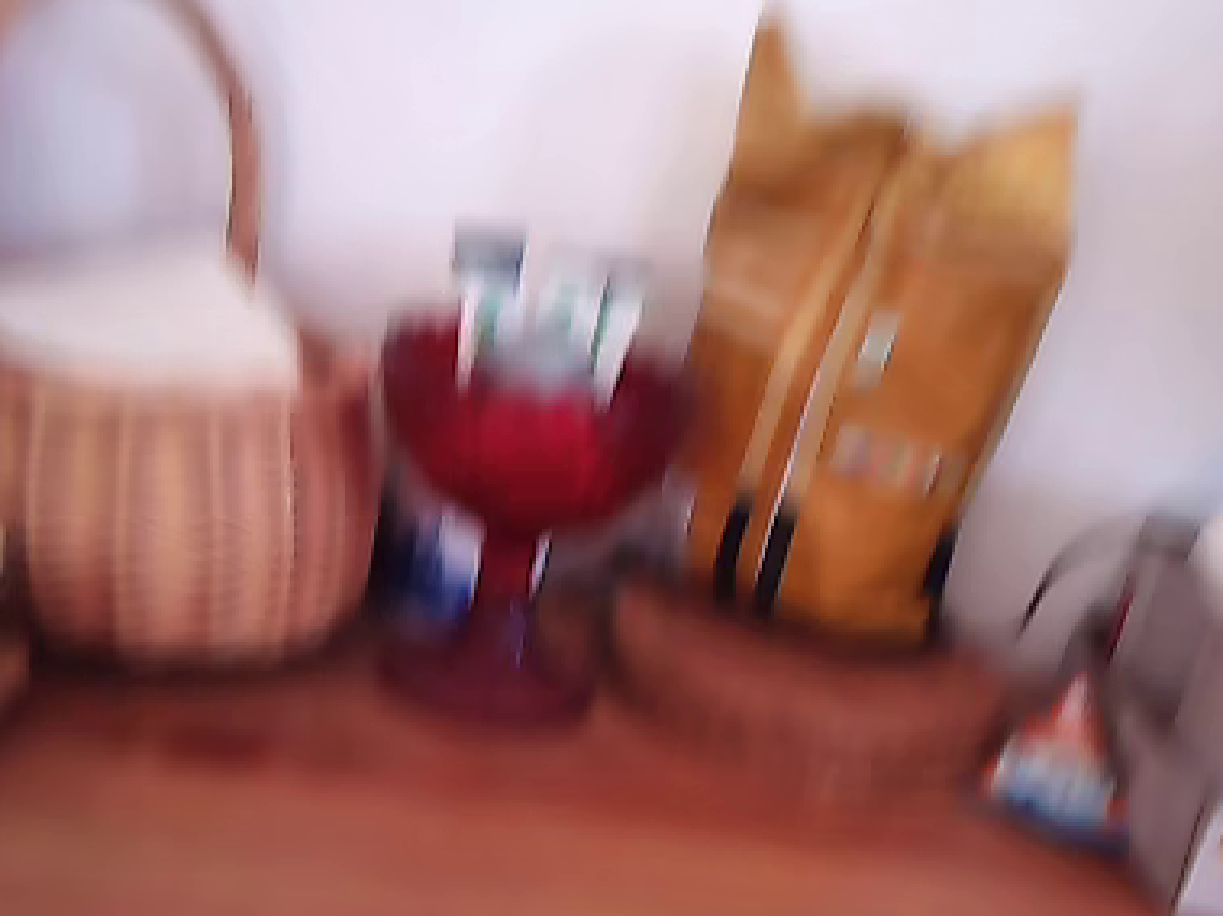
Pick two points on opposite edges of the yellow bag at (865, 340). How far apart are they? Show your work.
Real size ≈ 20.8 cm
Endpoints: (798, 620), (916, 131)
Size in pixels = sqrt((916 - 798)^2 + (620 - 131)^2) = 503 px
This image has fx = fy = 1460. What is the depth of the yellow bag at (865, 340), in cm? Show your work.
Depth = focal length * real size / size in pixels = 1460 * 20.8 / 503 = 60.4 cm
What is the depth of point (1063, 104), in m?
0.600
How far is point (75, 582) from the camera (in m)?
0.526
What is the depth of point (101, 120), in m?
0.642
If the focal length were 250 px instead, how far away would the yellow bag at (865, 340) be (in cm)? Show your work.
Depth = focal length * real size / size in pixels = 250 * 20.8 / 503 = 10.3 cm
